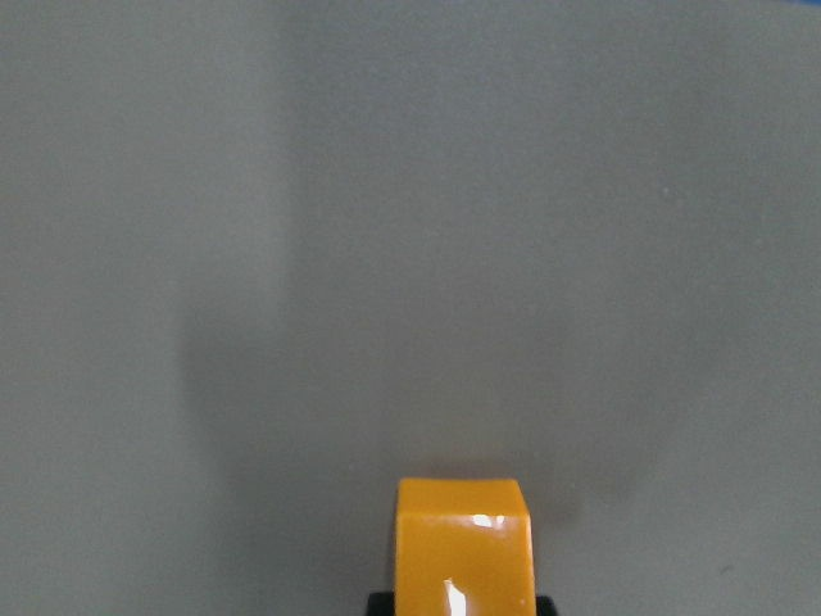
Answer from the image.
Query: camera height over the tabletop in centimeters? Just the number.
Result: 18.4
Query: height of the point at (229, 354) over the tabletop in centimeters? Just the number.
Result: 0.0
